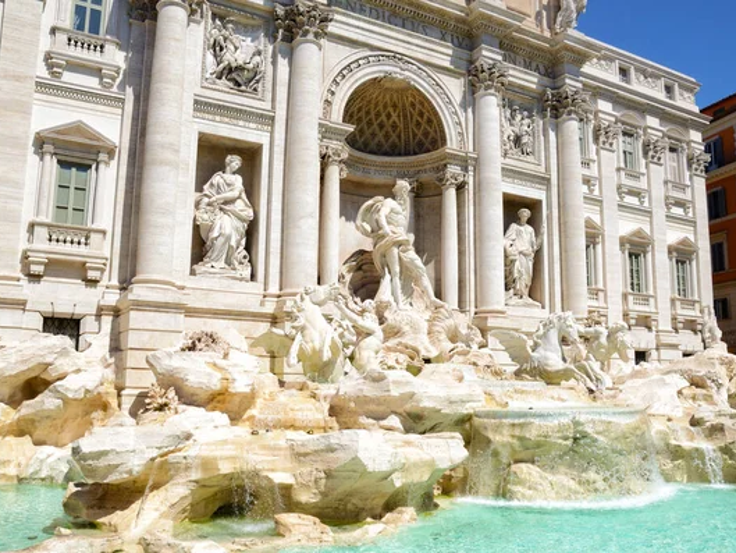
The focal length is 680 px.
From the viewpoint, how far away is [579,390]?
13.8m

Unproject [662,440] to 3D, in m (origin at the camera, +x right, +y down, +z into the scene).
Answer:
(5.42, 3.02, 12.48)

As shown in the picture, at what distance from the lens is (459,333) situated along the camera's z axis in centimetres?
1703

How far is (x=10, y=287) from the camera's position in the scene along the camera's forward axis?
13.3m

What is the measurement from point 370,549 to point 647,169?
2080 cm

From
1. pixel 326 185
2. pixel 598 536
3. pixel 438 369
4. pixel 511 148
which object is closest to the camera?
pixel 598 536

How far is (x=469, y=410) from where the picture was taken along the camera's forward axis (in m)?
11.1

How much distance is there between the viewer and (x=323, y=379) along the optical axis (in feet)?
41.3

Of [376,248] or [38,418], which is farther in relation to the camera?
[376,248]

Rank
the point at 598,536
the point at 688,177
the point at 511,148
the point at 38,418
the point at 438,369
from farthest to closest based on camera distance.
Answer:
the point at 688,177
the point at 511,148
the point at 438,369
the point at 38,418
the point at 598,536

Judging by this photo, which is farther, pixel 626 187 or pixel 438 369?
pixel 626 187

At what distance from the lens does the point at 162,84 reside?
1468cm

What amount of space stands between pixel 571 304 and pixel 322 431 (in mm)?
12151

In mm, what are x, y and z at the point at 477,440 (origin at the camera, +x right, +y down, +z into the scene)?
(1772, 2646, 10919)

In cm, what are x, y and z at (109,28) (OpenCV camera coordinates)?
(-587, -562, 1531)

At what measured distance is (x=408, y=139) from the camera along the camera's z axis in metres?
20.5

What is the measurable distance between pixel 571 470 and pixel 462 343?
6.47 metres

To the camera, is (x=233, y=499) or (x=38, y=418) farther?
(x=38, y=418)

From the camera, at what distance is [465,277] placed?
758 inches

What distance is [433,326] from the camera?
17.0 m

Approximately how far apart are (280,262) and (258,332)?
67.6 inches

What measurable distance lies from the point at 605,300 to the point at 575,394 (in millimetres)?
9267

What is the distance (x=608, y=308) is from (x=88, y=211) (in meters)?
15.7
